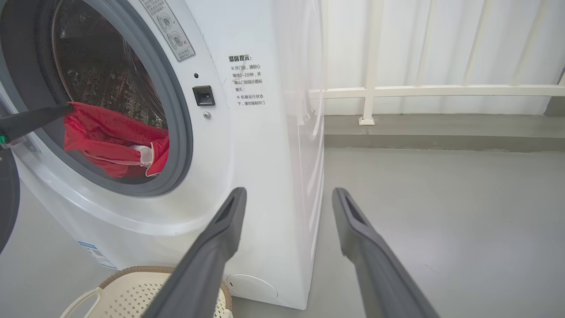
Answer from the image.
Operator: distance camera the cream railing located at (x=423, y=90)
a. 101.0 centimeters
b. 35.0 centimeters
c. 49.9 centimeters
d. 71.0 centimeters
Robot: a.
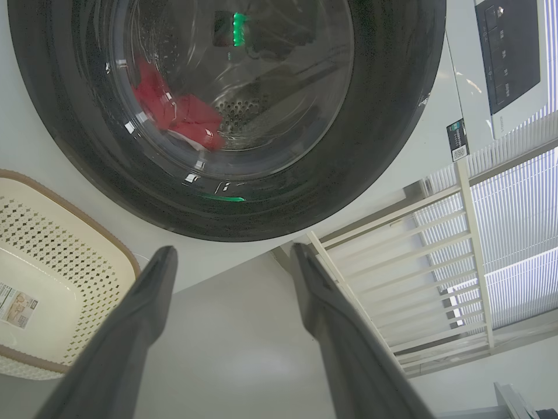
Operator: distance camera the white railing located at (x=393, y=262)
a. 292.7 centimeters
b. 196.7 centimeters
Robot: b.
